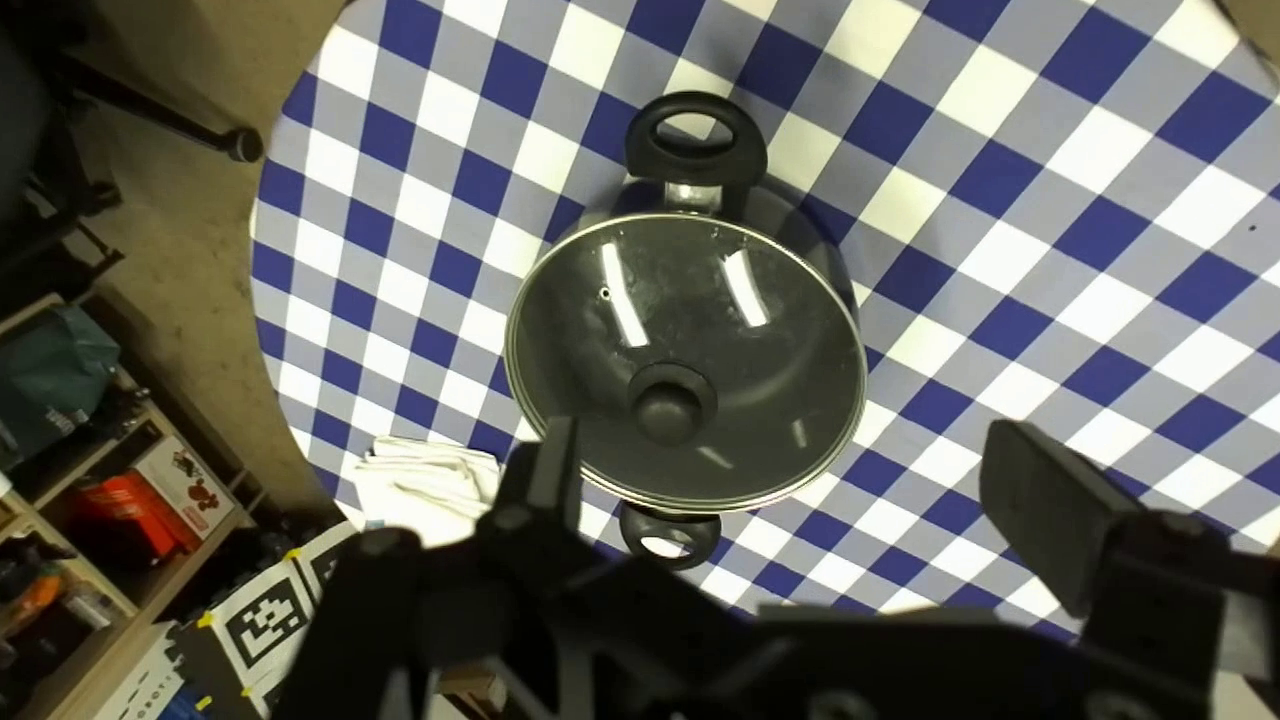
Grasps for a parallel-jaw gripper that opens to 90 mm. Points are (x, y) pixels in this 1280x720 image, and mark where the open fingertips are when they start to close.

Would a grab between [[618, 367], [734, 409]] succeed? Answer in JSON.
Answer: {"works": true}

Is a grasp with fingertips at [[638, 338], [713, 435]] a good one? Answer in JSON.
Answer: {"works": true}

